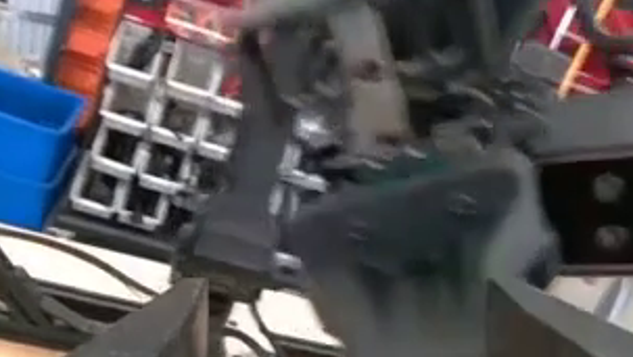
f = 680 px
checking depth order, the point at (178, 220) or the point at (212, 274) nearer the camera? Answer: the point at (212, 274)
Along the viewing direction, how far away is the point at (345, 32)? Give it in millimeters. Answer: ~154 mm
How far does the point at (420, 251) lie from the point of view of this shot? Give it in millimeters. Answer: ~161 mm
